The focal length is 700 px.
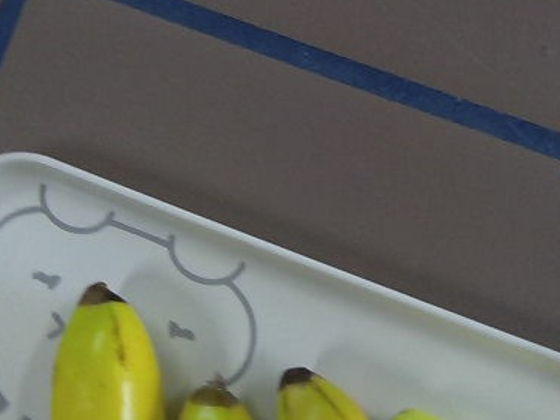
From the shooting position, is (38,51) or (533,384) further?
(38,51)

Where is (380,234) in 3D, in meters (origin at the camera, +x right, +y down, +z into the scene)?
(0.038, 0.009, 0.265)

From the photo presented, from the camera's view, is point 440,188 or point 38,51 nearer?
point 440,188

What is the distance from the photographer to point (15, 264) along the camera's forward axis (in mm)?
283

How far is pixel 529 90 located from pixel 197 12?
5.26 inches

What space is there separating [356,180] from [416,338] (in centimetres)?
6.3

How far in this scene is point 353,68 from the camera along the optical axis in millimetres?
268

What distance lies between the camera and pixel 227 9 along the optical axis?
0.904 feet

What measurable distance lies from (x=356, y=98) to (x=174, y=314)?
0.357ft

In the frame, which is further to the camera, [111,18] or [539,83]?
[111,18]

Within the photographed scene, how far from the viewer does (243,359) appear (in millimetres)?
271

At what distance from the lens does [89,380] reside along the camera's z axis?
24.6cm

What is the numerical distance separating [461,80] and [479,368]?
10.8 centimetres

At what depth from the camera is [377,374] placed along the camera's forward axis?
0.864ft

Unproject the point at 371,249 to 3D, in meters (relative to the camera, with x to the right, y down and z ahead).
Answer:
(0.035, 0.015, 0.265)

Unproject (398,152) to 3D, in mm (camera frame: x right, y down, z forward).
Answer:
(45, -22, 264)

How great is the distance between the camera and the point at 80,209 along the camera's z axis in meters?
0.280

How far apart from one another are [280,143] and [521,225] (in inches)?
3.81

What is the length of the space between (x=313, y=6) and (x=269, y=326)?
0.125 metres

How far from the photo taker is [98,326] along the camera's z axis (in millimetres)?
252

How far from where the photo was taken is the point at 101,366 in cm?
24.7
